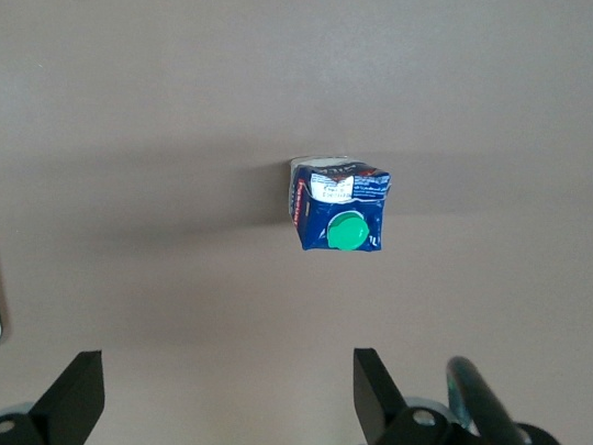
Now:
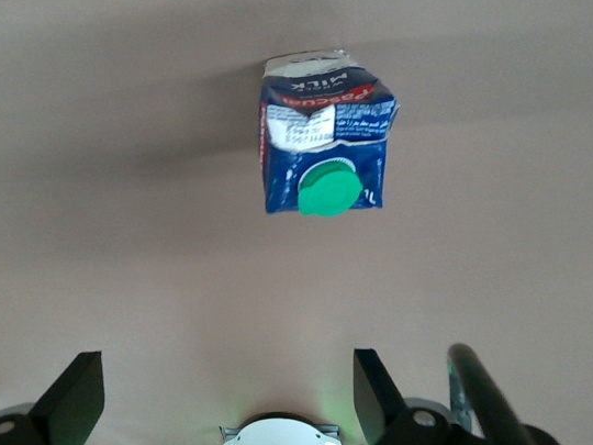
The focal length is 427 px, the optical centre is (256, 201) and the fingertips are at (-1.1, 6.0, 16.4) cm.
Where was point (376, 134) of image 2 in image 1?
[378, 195]
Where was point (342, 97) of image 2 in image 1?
[356, 173]
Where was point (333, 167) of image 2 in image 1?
[351, 215]
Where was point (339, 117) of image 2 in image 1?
[356, 183]
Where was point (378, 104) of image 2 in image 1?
[379, 177]
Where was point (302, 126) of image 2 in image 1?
[333, 187]
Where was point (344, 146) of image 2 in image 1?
[359, 202]
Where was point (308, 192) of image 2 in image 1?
[334, 230]
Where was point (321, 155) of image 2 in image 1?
[344, 206]
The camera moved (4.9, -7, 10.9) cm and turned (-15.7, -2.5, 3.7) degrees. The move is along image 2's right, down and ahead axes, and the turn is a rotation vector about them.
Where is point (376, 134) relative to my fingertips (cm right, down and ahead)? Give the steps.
In image 1: (378, 195)
Lens distortion: small
With the camera's turn undone = (378, 195) rotated by (15.7, 2.5, -3.7) degrees = (400, 64)
Shift in y = 64 − 134 = -70 px
Pixels from centre = 64 − 201 = -137 px
Depth = (focal length × move down − pixels from centre × move ahead) ÷ shift = (427 × (-7) − (-137) × 10.9) ÷ (-70) = (-2989 − (-1493.3)) ÷ (-70) = -1495.7 ÷ (-70) = 21.4 cm
Right of the camera = (x − centre x) × depth ÷ focal length = (376 − 256) × 21.4 ÷ 427 = 6.0 cm
Down from the camera = (y − centre y) × depth ÷ focal length = (134 − 201) × 21.4 ÷ 427 = -3.4 cm
Offset = (right, down, depth) − fingertips = (6.0, -3.4, 21.4) − (-1.1, 6.0, 16.4) = (7.1, -9.4, 5.0) cm
Between the fingers? no
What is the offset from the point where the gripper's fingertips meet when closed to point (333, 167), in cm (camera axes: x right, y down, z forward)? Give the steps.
In image 1: (351, 215)
Lens distortion: small
With the camera's turn undone = (351, 215) rotated by (15.7, 2.5, -3.7) degrees = (371, 88)
Shift in y = 88 − 167 = -79 px
Pixels from centre = 88 − 201 = -113 px
Depth = (focal length × move down − pixels from centre × move ahead) ÷ shift = (427 × (-7) − (-113) × 10.9) ÷ (-79) = (-2989 − (-1231.7)) ÷ (-79) = -1757.3 ÷ (-79) = 22.2 cm
Right of the camera = (x − centre x) × depth ÷ focal length = (333 − 256) × 22.2 ÷ 427 = 4.0 cm
Down from the camera = (y − centre y) × depth ÷ focal length = (167 − 201) × 22.2 ÷ 427 = -1.8 cm
Offset = (right, down, depth) − fingertips = (4.0, -1.8, 22.2) − (-1.1, 6.0, 16.4) = (5.1, -7.8, 5.8) cm
Between the fingers? no
